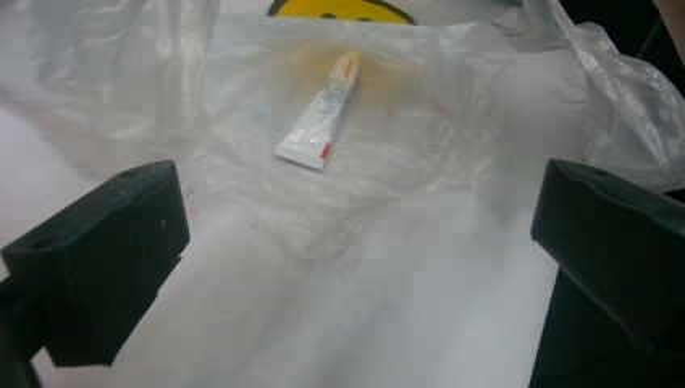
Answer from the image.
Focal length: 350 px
What depth does the camera see point (385, 215) at? Use a full sentence.

Point (385, 215) lies at roughly 8.5 inches from the camera.

What depth does the camera see point (231, 159) at? Use a full sentence.

By my estimate, point (231, 159) is 9.0 inches from the camera.

Estimate how far from the lens the tube located at (319, 122) is. Use a full sentence.

The tube located at (319, 122) sits 10.1 inches from the camera.

How far away from the viewer does point (519, 180) sit? Use a full sentence.

By my estimate, point (519, 180) is 9.8 inches from the camera.

Of point (176, 319) and point (395, 198), which is a longer way from the camera? Use a full sentence.

Looking at point (176, 319) and point (395, 198), the one further back is point (395, 198).

What is the Euclidean distance between the tube located at (319, 122) and point (231, 159)? Use a full sentence.

The Euclidean distance from the tube located at (319, 122) to point (231, 159) measures 2.7 inches.

Now find how far point (322, 217) is from point (519, 180). Use a full sentence.

Point (519, 180) and point (322, 217) are 5.8 inches apart.

How far from the camera would you say point (540, 346) is? Use a full sentence.

Point (540, 346) has a depth from the camera of 6.9 inches.

